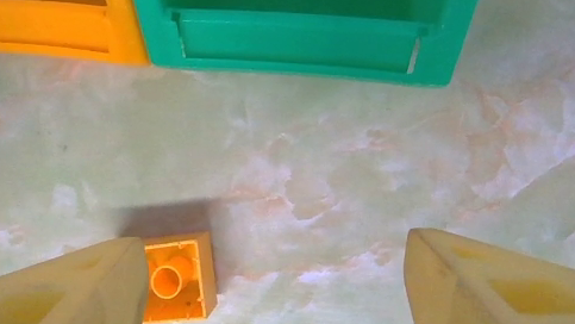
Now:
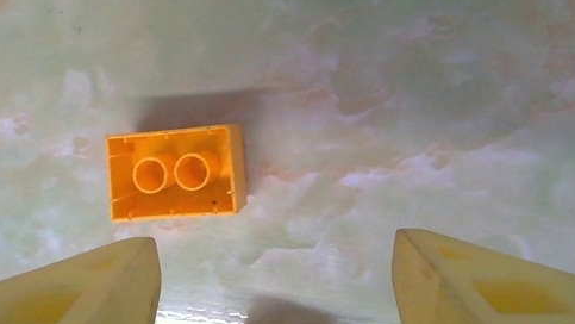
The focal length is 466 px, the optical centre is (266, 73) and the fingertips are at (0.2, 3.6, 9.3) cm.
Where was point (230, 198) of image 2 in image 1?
[200, 304]
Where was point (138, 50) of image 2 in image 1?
[118, 165]
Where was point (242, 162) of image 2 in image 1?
[211, 265]
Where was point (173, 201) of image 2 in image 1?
[150, 308]
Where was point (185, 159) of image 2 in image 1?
[160, 270]
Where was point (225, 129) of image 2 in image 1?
[194, 243]
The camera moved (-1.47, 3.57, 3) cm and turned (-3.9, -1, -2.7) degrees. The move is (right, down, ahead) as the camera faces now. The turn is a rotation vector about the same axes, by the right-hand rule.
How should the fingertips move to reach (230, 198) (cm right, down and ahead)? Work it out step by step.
In image 1: (200, 304)
Lens distortion: small
Without the rotation = (200, 304) rotated by (3.9, 1, 2.7) degrees = (200, 262)
Parallax in y = 262 − 198 = 64 px
Pixels from centre = 262 − 73 = 189 px
Depth = (focal length × move down − pixels from centre × move ahead) ÷ parallax = (466 × 3.57 − 189 × 3) ÷ 64 = (1663.62 − 567) ÷ 64 = 1096.62 ÷ 64 = 17.1 cm
Right of the camera = (x − centre x) × depth ÷ focal length = (230 − 266) × 17.1 ÷ 466 = -1.3 cm
Down from the camera = (y − centre y) × depth ÷ focal length = (198 − 73) × 17.1 ÷ 466 = 4.6 cm
From the fingertips = (right, down, depth) − fingertips = (-1.3, 4.6, 17.1) − (0.2, 3.6, 9.3) = (-1.5, 1.0, 7.8) cm
Would closing now pinch that exact spot? no
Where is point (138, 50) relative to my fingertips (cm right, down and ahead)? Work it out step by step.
In image 1: (118, 165)
Lens distortion: small
Without the rotation = (118, 165) rotated by (3.9, 1, 2.7) degrees = (125, 125)
Parallax in y = 125 − 50 = 75 px
Pixels from centre = 125 − 73 = 52 px
Depth = (focal length × move down − pixels from centre × move ahead) ÷ parallax = (466 × 3.57 − 52 × 3) ÷ 75 = (1663.62 − 156) ÷ 75 = 1507.62 ÷ 75 = 20.1 cm
Right of the camera = (x − centre x) × depth ÷ focal length = (138 − 266) × 20.1 ÷ 466 = -5.5 cm
Down from the camera = (y − centre y) × depth ÷ focal length = (50 − 73) × 20.1 ÷ 466 = -1.0 cm
From the fingertips = (right, down, depth) − fingertips = (-5.5, -1.0, 20.1) − (0.2, 3.6, 9.3) = (-5.7, -4.6, 10.8) cm
Would closing now pinch that exact spot? no
